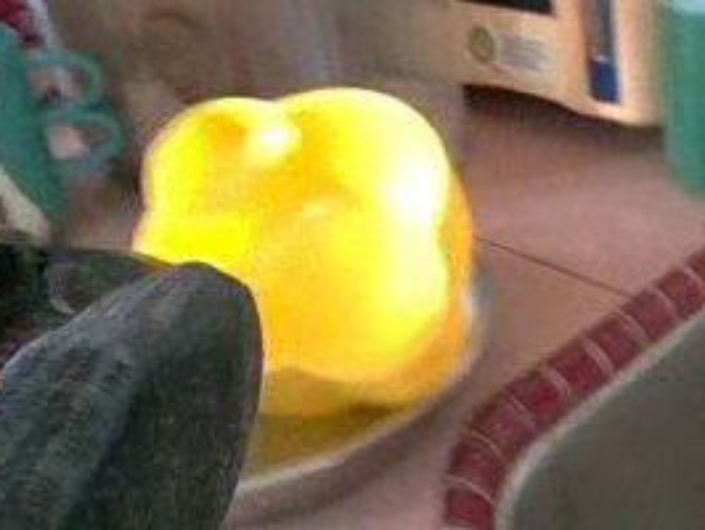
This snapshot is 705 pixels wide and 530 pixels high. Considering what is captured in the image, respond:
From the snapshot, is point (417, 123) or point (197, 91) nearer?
point (417, 123)

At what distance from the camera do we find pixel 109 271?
0.301m

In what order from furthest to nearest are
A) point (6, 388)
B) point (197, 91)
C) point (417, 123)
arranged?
point (197, 91) > point (417, 123) > point (6, 388)

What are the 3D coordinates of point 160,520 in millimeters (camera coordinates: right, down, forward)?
(-13, 18, 79)

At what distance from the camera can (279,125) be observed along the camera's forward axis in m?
0.365

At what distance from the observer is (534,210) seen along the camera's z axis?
1.515 feet

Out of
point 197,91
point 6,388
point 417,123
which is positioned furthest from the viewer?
point 197,91

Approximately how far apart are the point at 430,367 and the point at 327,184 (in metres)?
0.079

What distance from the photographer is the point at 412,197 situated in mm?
344

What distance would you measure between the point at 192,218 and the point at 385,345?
9.0 cm

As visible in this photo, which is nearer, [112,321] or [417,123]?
[112,321]

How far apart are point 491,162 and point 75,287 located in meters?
0.261

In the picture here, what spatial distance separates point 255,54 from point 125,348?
432 millimetres

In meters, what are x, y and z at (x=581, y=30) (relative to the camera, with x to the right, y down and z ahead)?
(0.102, -0.105, 0.465)

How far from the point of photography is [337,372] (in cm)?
31.9

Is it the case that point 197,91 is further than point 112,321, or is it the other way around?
point 197,91

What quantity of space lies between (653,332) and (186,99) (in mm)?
250

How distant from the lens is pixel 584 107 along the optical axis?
19.03 inches

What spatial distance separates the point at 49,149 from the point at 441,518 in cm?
27.6

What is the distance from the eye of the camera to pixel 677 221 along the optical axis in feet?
1.415

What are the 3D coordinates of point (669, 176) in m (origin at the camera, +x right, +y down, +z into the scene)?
(0.141, -0.040, 0.463)

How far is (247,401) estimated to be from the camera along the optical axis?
3.96 inches

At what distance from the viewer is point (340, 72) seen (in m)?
0.484
